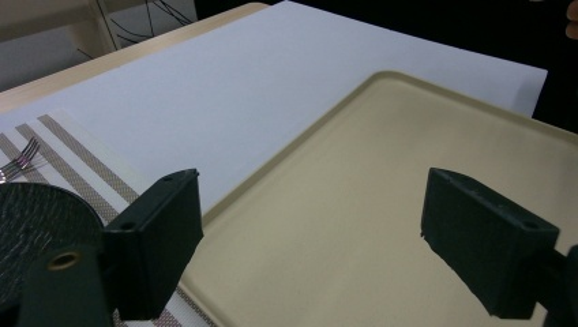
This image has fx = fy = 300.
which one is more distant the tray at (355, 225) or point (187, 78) Point (187, 78).
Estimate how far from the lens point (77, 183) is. 11.1 inches.
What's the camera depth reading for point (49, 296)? 2.0 inches.
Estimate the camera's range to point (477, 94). 16.1 inches.
